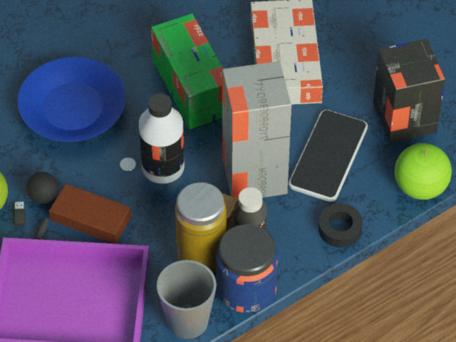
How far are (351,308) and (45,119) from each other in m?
0.907

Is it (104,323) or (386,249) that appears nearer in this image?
(104,323)

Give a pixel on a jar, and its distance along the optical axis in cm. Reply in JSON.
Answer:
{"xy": [199, 223], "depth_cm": 222.3}

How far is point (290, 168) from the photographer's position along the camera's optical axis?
95.53 inches

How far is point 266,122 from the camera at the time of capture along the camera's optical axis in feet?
7.427

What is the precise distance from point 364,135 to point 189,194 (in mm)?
328

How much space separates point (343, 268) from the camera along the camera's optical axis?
7.718ft

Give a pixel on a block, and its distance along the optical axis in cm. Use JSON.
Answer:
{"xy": [90, 214], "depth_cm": 235.3}

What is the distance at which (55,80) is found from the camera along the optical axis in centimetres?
250.6

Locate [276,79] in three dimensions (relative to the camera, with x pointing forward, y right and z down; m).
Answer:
(2.267, 0.062, -0.116)

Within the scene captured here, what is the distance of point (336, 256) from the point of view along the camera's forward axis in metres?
2.343

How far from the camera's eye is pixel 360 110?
2484 millimetres

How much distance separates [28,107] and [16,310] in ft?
1.046

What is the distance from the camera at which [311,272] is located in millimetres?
2328

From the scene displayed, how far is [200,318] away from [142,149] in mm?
271

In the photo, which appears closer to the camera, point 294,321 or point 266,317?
point 266,317

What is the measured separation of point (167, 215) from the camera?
7.812ft

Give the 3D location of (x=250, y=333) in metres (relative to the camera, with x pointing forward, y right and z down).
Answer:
(3.147, 0.039, 0.286)
